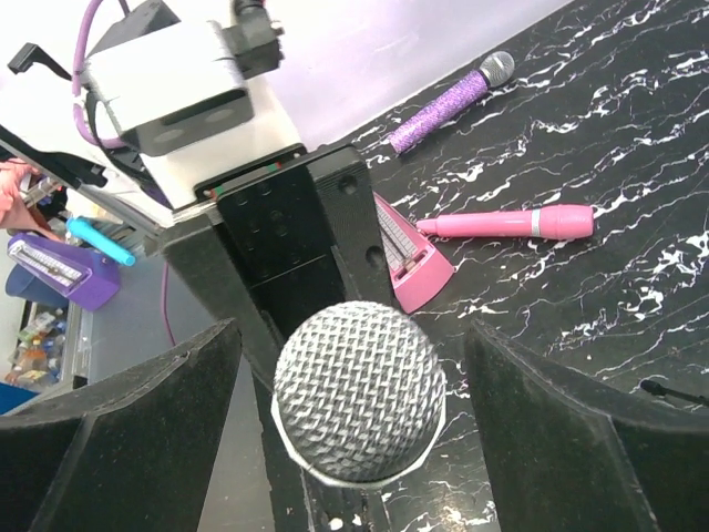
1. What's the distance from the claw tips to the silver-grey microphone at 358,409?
55 millimeters
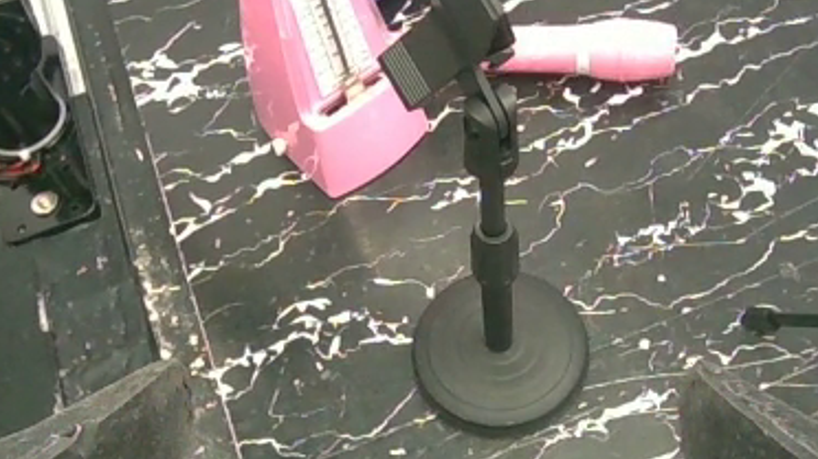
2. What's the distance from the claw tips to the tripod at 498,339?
369 millimeters
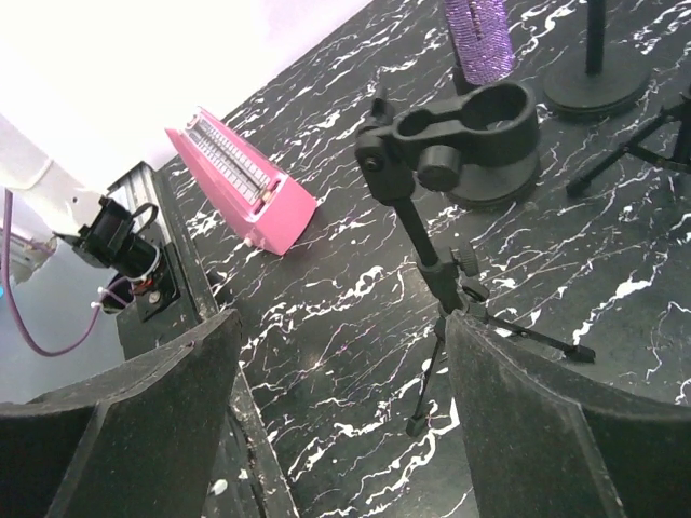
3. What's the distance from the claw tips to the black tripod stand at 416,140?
77 millimeters
